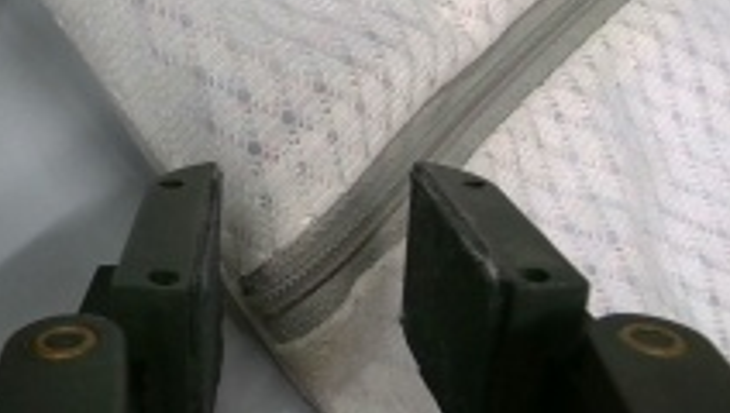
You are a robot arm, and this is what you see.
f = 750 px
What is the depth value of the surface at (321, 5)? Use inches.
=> Roughly 4.5 in.
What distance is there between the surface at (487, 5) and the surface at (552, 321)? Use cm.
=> It's about 7.0 cm.
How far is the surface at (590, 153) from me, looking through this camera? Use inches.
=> The camera is 5.2 in from the surface at (590, 153).
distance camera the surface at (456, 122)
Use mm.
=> It's 125 mm away.
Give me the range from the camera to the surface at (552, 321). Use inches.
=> Roughly 3.0 in from the viewpoint.
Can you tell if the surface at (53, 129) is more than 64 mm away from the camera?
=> yes
